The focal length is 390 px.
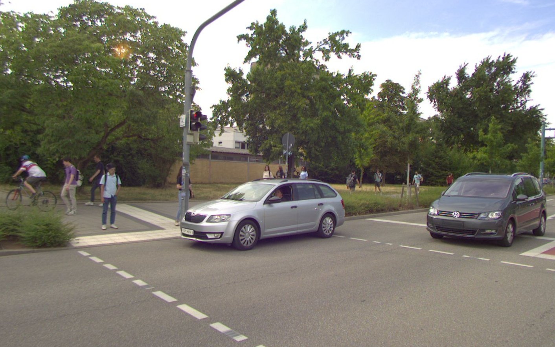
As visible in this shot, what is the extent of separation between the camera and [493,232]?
892cm

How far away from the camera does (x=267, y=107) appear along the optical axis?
87.5ft

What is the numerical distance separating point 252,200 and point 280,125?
68.6 ft

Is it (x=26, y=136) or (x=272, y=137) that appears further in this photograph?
(x=272, y=137)

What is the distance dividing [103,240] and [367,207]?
10251 millimetres

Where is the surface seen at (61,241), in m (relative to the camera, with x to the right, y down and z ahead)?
(-4.51, 1.37, 7.92)

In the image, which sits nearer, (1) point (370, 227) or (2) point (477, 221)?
(2) point (477, 221)

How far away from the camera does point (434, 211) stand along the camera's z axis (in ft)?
32.7

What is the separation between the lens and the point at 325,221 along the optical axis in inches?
389

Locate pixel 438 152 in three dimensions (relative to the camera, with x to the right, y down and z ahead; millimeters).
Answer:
(20688, -2628, 51558)

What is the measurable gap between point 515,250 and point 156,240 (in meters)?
7.82

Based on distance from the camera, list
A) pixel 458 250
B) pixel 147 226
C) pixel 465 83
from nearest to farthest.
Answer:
1. pixel 458 250
2. pixel 147 226
3. pixel 465 83

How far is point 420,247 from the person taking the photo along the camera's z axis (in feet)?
28.3

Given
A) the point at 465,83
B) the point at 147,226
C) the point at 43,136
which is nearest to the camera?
the point at 147,226

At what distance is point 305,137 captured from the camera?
24200 mm

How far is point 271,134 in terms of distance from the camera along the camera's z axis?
29144 mm

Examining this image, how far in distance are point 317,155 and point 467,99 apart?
1614 inches

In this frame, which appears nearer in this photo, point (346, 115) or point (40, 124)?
point (40, 124)

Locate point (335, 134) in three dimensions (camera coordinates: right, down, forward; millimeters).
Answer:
(3518, -2311, 24328)

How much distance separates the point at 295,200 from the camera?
30.2ft

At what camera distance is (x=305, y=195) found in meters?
10.2

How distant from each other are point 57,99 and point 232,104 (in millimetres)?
14046

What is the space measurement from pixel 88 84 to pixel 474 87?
2375 inches
